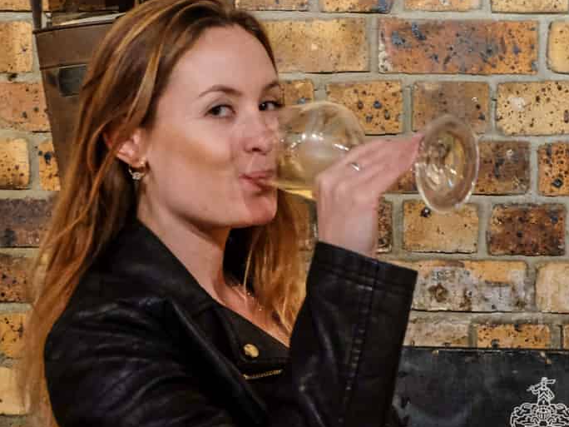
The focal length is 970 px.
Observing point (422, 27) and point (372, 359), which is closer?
point (372, 359)

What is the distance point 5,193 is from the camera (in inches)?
69.8

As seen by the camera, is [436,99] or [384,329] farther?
[436,99]

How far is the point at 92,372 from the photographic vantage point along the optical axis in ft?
3.15

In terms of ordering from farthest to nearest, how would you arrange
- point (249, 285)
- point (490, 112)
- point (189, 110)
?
point (490, 112) > point (249, 285) > point (189, 110)

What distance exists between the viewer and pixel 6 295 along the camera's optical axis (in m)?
1.79

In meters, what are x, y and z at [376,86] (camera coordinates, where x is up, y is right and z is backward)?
(0.21, 0.15, -1.60)

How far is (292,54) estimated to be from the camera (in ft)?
5.33

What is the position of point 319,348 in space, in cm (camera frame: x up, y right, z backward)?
(-12, 3, -87)

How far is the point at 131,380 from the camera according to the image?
94 centimetres

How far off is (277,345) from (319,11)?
2.31ft

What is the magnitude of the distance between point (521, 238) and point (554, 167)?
130 millimetres

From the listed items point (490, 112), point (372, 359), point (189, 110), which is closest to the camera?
point (372, 359)

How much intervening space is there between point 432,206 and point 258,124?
0.21 meters

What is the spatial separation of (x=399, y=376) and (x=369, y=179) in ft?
2.28

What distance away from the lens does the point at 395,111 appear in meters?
1.59

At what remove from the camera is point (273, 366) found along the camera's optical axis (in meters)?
1.07

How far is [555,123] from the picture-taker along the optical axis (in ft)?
5.03

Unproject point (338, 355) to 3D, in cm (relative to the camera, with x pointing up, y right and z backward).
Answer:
(-13, 5, -87)

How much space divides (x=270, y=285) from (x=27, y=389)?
1.05ft

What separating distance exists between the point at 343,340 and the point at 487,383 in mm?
696

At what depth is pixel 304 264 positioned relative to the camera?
5.50 ft

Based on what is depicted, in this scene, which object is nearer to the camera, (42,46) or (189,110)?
(189,110)
